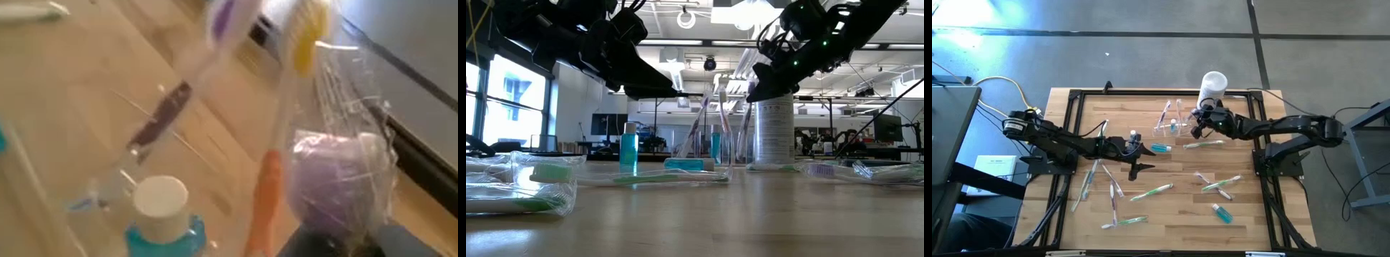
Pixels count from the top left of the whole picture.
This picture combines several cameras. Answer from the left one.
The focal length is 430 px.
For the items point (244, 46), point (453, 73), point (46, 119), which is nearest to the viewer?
point (46, 119)

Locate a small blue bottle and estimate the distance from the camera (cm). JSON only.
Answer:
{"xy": [162, 238], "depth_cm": 18.6}

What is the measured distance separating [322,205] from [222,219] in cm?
21.9

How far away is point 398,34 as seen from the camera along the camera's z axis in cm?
216.4

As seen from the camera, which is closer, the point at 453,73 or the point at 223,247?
the point at 223,247

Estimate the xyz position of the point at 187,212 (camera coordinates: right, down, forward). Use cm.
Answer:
(-1.7, 3.6, 18.7)

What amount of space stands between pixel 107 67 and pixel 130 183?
14.1cm

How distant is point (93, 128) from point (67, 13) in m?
0.176

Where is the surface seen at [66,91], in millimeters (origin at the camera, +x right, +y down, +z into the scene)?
(-132, -30, 387)

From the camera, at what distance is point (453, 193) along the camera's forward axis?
0.298 metres

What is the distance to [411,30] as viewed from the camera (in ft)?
7.231

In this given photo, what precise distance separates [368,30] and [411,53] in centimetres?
26.1

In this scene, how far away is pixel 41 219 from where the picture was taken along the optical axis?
293 millimetres

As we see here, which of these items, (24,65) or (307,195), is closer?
(307,195)

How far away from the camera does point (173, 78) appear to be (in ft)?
1.336

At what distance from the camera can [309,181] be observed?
0.084 meters

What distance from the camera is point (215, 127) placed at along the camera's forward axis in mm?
362

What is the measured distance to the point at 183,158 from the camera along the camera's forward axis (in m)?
0.335
